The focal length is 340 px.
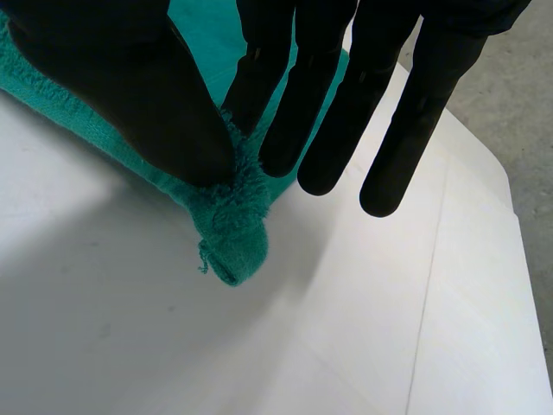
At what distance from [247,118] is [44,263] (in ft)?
0.300

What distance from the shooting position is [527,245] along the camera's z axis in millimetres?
635

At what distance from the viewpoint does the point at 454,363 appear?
8.31 inches

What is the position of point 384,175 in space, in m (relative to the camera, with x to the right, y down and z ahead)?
(0.039, -0.010, 0.120)

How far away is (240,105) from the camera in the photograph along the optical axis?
13.1 cm

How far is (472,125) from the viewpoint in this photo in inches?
22.74

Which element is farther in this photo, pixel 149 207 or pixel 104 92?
pixel 149 207

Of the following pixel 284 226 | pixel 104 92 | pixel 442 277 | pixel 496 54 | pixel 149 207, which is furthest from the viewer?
pixel 496 54

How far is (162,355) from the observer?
0.126m

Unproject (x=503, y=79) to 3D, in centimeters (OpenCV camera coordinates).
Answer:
(35.8, -19.4, 52.4)

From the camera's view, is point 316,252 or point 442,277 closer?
point 316,252

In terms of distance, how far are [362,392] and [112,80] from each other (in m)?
0.169

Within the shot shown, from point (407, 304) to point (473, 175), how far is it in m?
0.305

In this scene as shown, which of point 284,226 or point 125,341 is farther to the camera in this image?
point 284,226

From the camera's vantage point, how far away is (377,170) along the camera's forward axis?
0.121 metres

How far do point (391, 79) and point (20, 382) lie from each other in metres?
0.522

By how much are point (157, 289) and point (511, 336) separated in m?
0.277

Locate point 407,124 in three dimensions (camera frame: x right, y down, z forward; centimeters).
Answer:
(4.6, -2.8, 11.7)

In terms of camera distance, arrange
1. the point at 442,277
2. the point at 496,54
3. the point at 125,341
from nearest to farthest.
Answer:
the point at 125,341, the point at 442,277, the point at 496,54

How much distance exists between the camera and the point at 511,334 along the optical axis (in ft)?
0.882

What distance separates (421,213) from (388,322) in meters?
0.133

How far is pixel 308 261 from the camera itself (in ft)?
0.633

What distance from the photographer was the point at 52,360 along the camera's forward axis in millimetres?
108
